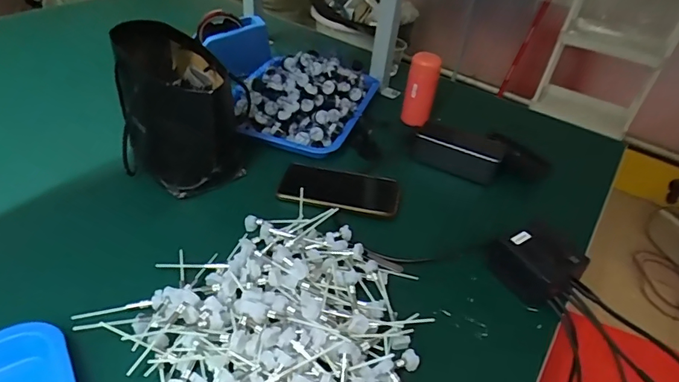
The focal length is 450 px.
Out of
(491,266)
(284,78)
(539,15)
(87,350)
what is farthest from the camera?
(539,15)

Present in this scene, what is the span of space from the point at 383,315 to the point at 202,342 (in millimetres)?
181

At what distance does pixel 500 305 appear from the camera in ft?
1.703

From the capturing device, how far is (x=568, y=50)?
6.784 feet

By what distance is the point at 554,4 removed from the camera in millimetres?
2172

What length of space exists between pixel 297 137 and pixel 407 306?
1.044 feet

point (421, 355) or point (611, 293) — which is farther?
point (611, 293)

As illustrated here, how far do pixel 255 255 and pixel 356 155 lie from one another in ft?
0.944

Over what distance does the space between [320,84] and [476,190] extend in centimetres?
31.2

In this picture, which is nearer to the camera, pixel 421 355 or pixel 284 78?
pixel 421 355

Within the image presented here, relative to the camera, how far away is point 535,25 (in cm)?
218.9

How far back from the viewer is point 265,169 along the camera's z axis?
670mm

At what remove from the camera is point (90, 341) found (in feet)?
1.336

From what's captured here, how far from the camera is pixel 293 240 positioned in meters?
0.518

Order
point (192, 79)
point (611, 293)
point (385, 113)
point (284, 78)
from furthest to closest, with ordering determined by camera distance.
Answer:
point (611, 293), point (385, 113), point (284, 78), point (192, 79)

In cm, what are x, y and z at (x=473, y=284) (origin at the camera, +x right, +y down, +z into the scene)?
(16.1, 11.2, 53.8)

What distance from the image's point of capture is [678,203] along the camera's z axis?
210.6cm

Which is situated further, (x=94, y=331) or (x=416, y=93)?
(x=416, y=93)

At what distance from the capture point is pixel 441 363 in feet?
1.444

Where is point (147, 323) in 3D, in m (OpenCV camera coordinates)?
(-0.188, 0.130, 0.439)

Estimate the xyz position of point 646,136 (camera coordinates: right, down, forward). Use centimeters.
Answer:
(126.9, -22.5, 184.8)

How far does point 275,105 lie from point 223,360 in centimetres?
42.4

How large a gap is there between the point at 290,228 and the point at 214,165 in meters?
0.140
